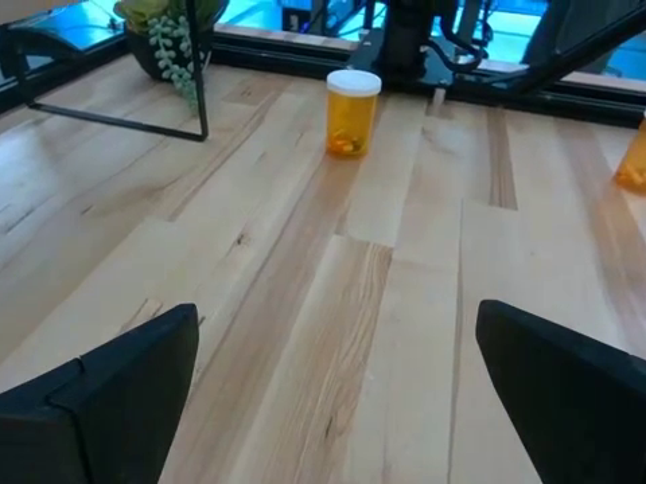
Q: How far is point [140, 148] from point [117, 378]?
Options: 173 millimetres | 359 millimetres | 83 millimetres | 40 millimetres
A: 359 millimetres
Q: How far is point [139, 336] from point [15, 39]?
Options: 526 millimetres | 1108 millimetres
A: 526 millimetres
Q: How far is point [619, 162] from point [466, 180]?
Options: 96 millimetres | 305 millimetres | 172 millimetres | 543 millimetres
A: 172 millimetres
